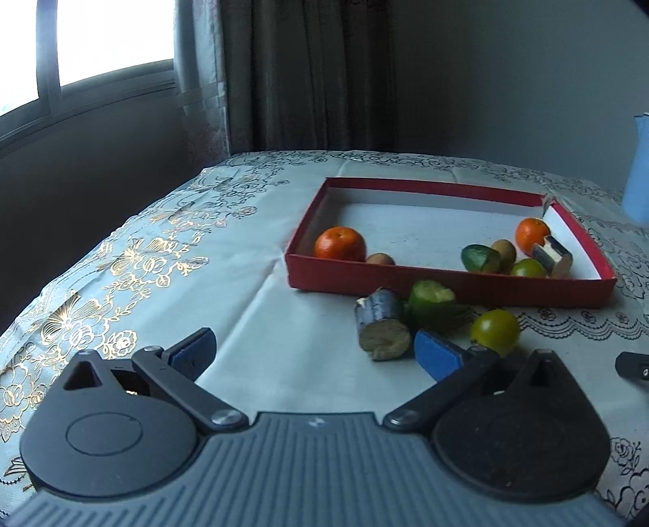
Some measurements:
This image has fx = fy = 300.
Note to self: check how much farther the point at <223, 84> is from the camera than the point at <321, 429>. 560 mm
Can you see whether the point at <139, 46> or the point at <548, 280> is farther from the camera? The point at <139, 46>
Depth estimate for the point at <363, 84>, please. 1052 mm
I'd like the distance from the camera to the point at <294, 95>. 775 mm
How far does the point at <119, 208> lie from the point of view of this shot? 691 mm
